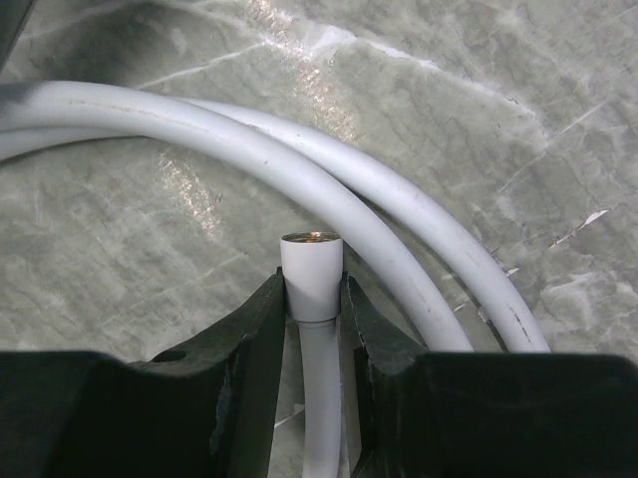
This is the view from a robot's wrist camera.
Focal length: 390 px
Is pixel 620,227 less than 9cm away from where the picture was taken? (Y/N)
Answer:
N
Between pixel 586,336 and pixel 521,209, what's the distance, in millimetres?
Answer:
Best guess: 59mm.
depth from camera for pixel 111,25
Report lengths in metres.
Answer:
Close to 0.143m.
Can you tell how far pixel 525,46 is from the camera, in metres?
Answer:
I'd say 0.144m.
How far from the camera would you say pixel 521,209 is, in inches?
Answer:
Depth: 6.0in.
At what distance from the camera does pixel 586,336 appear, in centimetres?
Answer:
It's about 15.8cm away.
